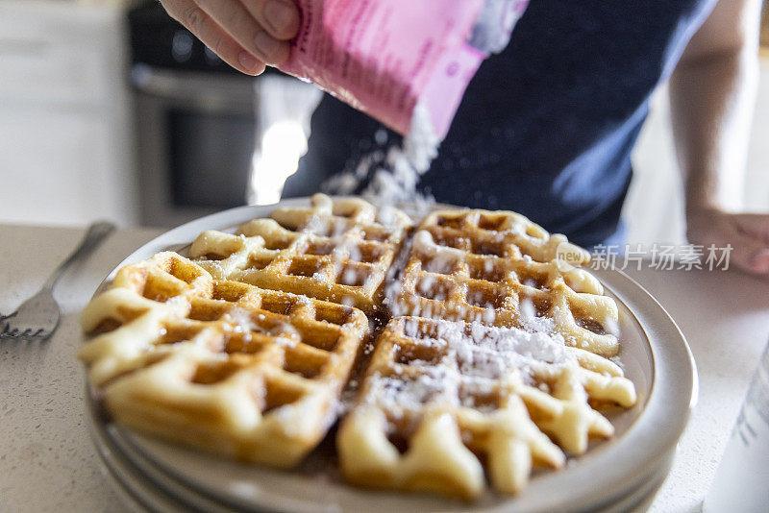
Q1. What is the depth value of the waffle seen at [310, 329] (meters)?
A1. 0.298 m.

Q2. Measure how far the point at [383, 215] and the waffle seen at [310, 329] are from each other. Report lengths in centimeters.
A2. 11.7 cm.

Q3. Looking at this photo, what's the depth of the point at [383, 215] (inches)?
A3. 15.9 in.

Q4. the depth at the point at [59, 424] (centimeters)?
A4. 30.2 cm.

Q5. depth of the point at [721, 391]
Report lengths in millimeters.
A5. 355 mm.

